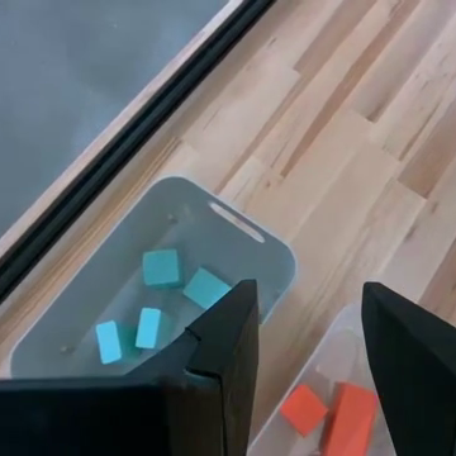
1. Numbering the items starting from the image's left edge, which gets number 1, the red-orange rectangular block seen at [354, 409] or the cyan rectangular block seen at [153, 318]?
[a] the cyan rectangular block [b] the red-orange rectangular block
[a]
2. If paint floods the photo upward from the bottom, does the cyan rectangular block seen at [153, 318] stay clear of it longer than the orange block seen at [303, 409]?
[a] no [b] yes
[b]
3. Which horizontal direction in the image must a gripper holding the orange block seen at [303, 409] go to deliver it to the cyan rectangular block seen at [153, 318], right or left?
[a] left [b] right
[a]
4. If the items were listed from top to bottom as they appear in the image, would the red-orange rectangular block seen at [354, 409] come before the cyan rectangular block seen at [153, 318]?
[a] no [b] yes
[a]
